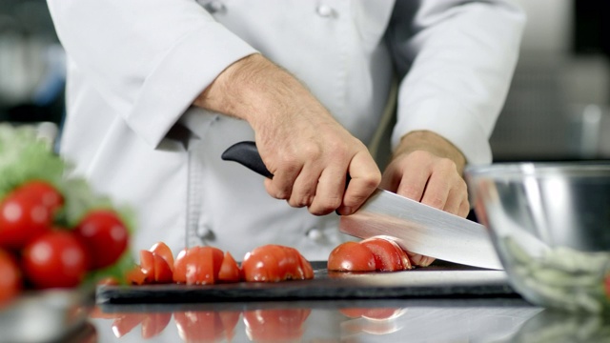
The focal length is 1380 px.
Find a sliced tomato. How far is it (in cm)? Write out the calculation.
Position in the image: (275, 264)
Edges: (241, 264), (311, 266)
Size in pixels = sqrt((311 - 241)**2 + (266 - 264)**2) = 70 px
Actual size ~ 6.5 cm
Distance from the camera = focal length * actual size / size in pixels = 1380 * 6.5 / 70 = 128.1 cm
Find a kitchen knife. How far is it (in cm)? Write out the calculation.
Position in the image: (402, 222)
Edges: (223, 153), (501, 266)
Size in pixels = sqrt((501 - 223)**2 + (266 - 153)**2) = 300 px
Actual size ~ 29.7 cm
Distance from the camera = focal length * actual size / size in pixels = 1380 * 29.7 / 300 = 136.6 cm
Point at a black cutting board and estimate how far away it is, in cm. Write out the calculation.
Position in the image: (328, 287)
Edges: (96, 295), (505, 281)
Size in pixels = sqrt((505 - 96)**2 + (295 - 281)**2) = 409 px
Actual size ~ 36.0 cm
Distance from the camera = focal length * actual size / size in pixels = 1380 * 36.0 / 409 = 121.5 cm
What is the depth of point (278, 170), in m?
1.338
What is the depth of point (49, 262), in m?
0.901
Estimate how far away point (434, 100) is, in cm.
161.5
